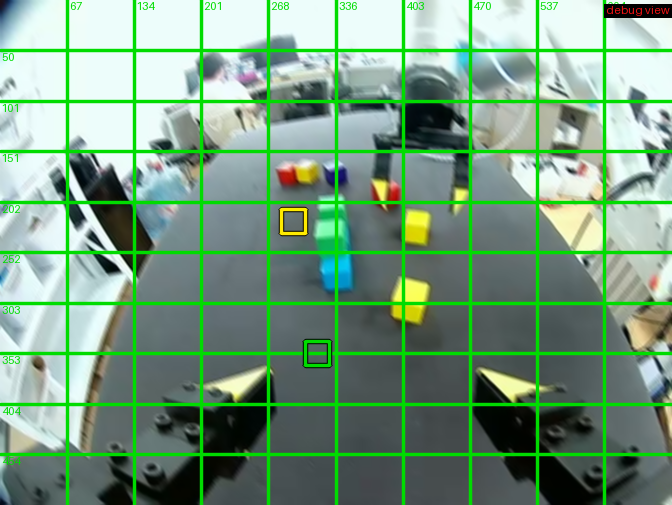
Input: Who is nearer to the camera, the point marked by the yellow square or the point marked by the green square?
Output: The point marked by the green square.
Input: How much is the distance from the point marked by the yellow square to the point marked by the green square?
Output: About 22.1 centimetres.
